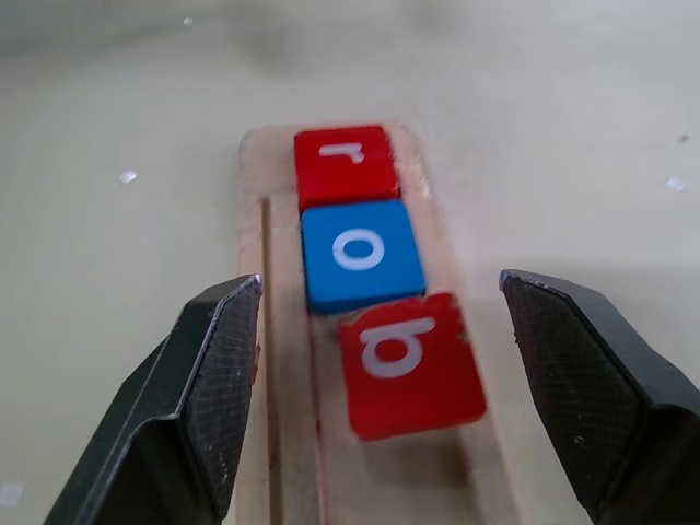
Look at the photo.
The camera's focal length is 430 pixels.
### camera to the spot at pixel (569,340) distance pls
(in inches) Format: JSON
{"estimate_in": 2.9}

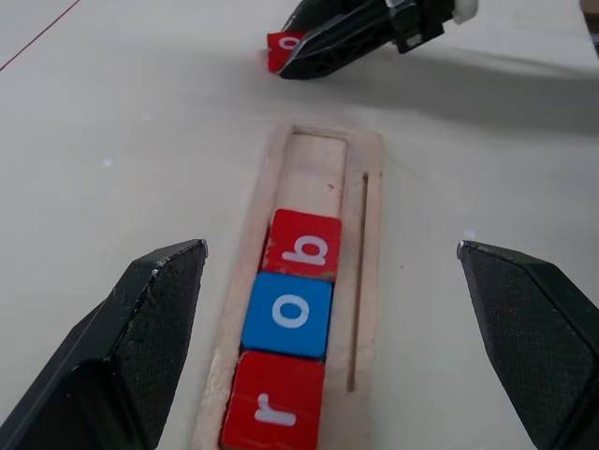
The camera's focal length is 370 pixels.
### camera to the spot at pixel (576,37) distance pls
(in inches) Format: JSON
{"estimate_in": 11.1}

